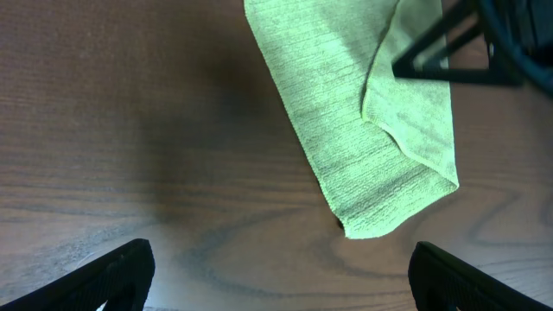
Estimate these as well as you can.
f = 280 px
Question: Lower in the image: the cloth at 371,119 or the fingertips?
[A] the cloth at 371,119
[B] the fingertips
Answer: B

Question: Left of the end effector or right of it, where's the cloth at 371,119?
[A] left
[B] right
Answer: B

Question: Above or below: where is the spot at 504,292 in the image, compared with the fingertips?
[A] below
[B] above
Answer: A

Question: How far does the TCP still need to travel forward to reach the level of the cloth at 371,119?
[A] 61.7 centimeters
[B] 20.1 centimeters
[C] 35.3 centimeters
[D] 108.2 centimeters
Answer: B

